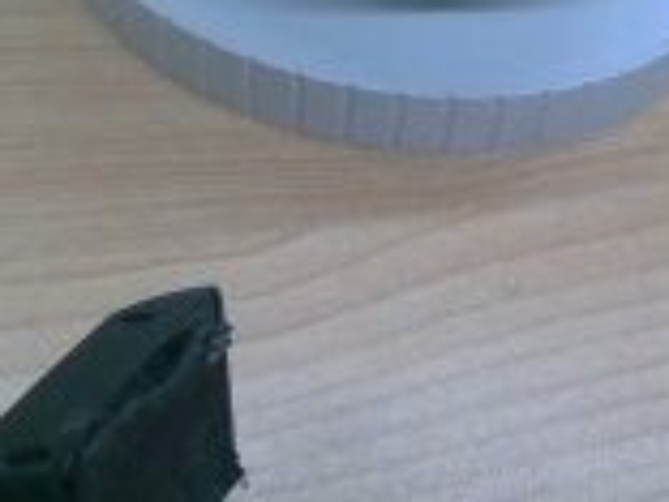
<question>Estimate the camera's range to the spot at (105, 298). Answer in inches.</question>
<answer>6.7 in</answer>
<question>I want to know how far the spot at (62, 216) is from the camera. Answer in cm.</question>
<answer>18.1 cm</answer>
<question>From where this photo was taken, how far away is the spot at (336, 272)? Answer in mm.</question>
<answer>176 mm</answer>
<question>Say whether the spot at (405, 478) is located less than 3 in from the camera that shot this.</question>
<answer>no</answer>
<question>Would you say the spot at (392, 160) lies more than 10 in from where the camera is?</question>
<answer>no</answer>
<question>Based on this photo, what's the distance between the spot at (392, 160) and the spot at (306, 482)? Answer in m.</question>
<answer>0.073 m</answer>
